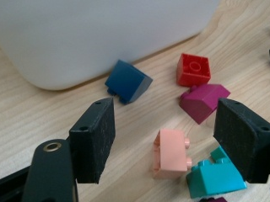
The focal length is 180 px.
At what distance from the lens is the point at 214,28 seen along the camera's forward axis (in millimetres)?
277

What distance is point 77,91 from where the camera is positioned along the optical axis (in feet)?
0.623

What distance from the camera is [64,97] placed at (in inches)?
7.28

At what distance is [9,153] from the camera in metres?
0.152

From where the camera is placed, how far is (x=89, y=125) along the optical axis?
73mm

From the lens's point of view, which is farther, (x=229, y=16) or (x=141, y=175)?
(x=229, y=16)

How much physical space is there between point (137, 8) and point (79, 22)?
48 millimetres

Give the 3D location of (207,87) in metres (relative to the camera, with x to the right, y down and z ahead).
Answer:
(0.073, -0.014, 0.180)

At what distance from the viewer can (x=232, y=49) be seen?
0.254 m

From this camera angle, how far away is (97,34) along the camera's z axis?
147 mm

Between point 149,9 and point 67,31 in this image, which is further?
point 149,9

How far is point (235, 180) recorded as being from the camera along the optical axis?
0.408 feet

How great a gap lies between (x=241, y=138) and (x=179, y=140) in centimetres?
6.5

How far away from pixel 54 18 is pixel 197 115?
0.143m

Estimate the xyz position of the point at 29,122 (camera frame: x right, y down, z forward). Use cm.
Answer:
(-9.2, 1.9, 16.7)

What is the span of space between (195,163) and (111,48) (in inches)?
5.08

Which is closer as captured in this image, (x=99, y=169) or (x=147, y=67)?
(x=99, y=169)
